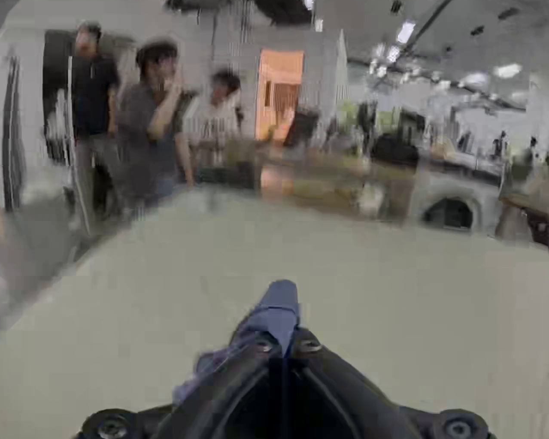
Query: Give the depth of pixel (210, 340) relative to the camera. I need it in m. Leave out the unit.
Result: 0.524
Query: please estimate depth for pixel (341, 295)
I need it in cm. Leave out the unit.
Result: 73.1
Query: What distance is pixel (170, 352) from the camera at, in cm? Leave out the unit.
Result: 47.1
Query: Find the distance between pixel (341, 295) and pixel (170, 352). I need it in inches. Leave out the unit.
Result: 20.5
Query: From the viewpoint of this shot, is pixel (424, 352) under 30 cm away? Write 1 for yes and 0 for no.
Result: 0
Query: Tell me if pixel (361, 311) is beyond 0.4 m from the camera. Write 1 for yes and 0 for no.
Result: 1
